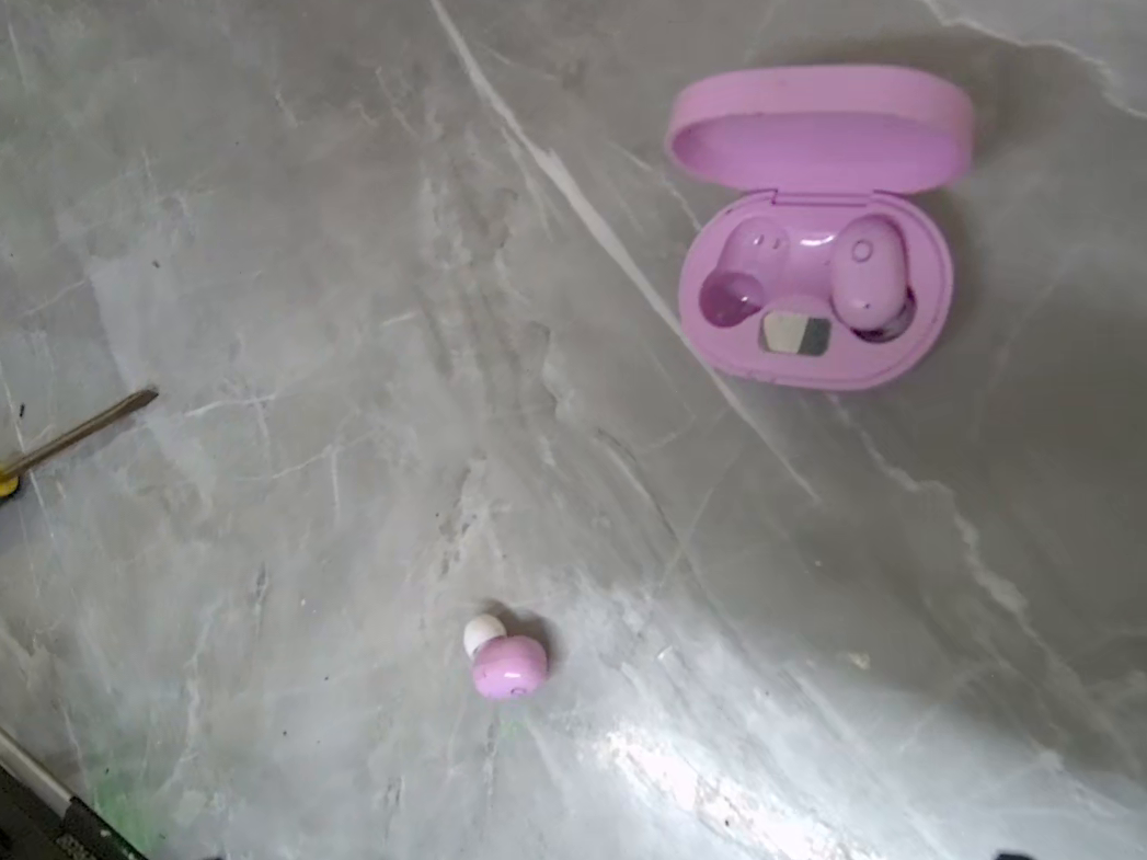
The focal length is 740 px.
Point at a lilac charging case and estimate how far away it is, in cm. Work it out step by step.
Pixel: (825, 136)
Edges: (820, 66), (820, 388)
Span in the image = 388 − 66 = 322 px
Real span ≈ 6.0 cm
Distance from the camera = focal length × real span / span in the image = 740 × 6.0 / 322 = 13.8 cm
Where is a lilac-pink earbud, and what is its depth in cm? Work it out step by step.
Pixel: (511, 669)
Edges: (496, 618), (517, 697)
Span in the image = √((517 − 496)² + (697 − 618)²) = 82 px
Real span ≈ 2.2 cm
Distance from the camera = focal length × real span / span in the image = 740 × 2.2 / 82 = 19.9 cm
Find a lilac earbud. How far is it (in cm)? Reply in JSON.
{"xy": [869, 263], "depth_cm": 15.3}
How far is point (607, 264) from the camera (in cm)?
20.6
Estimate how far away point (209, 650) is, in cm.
27.3
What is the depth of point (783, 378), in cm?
16.7
